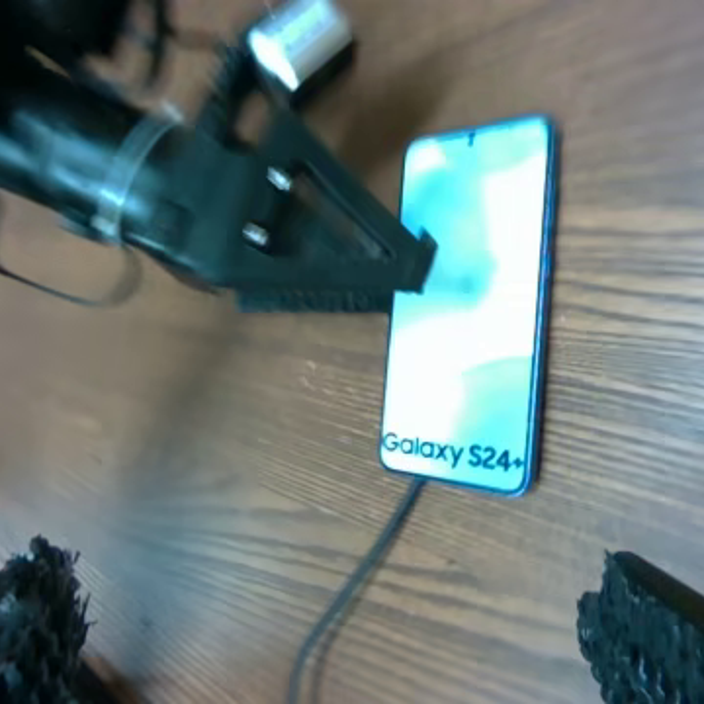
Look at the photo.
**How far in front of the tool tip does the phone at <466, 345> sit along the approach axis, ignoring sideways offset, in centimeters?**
18.2 cm in the pointing direction.

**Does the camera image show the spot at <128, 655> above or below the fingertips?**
In the camera image, the spot at <128, 655> is below the fingertips.

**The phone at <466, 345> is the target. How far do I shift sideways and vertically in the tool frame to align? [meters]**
It's 0.051 m to the right and 0.042 m down.

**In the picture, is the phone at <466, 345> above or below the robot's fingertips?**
In the picture, the phone at <466, 345> is above the robot's fingertips.

